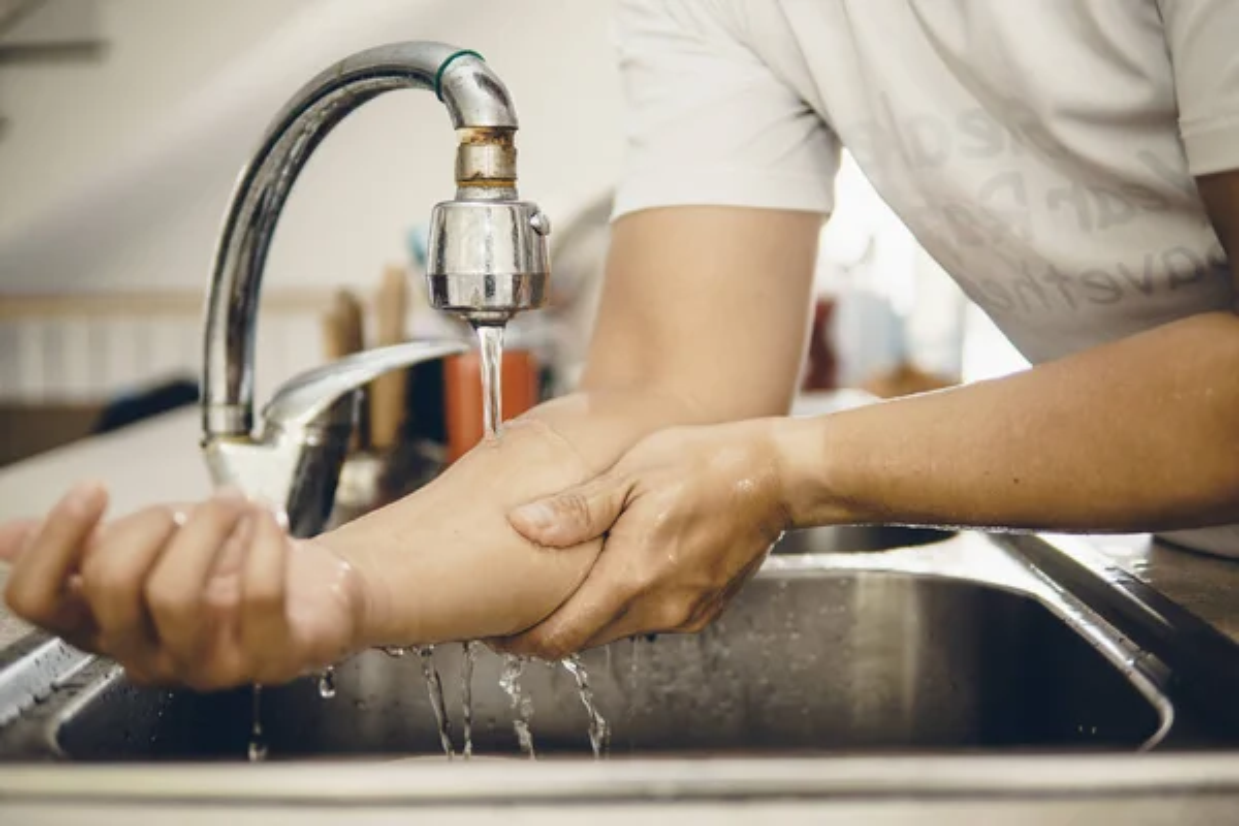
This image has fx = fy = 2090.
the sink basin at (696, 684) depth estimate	86.4 centimetres
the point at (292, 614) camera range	62.3 centimetres
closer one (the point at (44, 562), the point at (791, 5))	The point at (44, 562)
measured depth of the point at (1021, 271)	82.2 centimetres
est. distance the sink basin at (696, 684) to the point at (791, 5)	28.0 centimetres
